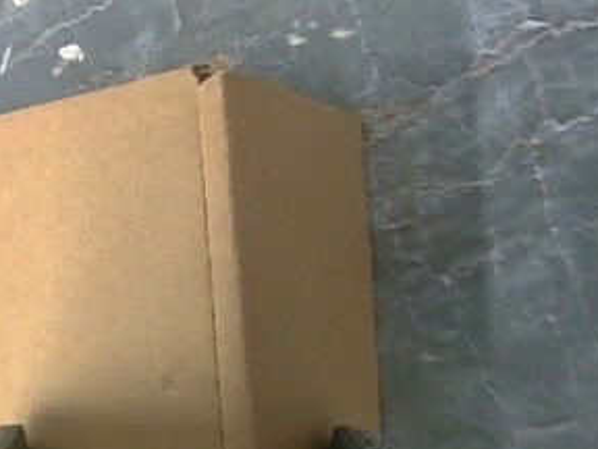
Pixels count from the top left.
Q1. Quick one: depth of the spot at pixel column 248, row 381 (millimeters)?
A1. 122 millimeters

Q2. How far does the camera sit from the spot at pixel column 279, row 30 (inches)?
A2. 7.4 inches

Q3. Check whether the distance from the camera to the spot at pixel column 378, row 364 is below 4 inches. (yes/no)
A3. No

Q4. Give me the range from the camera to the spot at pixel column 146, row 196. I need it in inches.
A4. 5.1 inches

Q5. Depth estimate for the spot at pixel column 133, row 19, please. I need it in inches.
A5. 8.1 inches

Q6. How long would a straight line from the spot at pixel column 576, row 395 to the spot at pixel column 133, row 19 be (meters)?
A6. 0.133 meters

